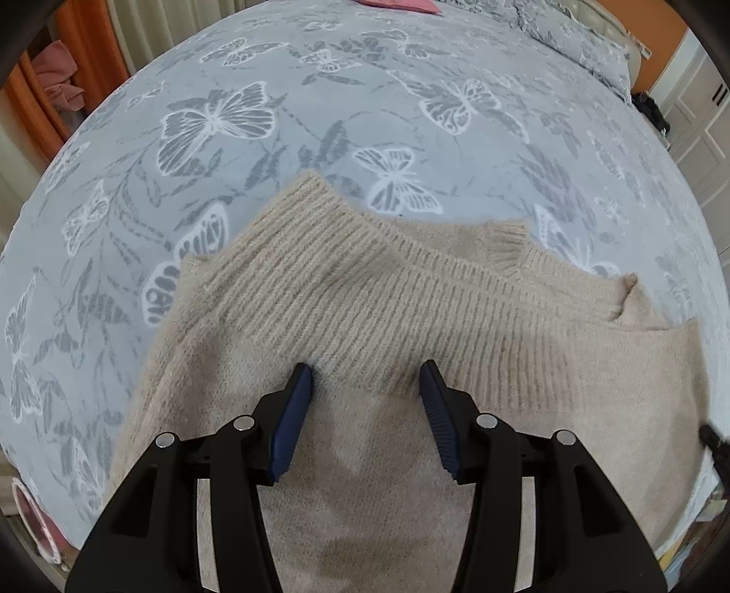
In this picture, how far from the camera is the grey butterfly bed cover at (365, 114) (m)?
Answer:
0.197 m
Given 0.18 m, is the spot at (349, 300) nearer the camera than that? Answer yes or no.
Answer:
yes
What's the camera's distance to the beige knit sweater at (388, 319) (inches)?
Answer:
5.2 in
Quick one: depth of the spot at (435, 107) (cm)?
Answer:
21.6 cm
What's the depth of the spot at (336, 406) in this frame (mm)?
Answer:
120 mm
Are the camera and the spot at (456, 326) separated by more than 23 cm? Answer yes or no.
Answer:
no
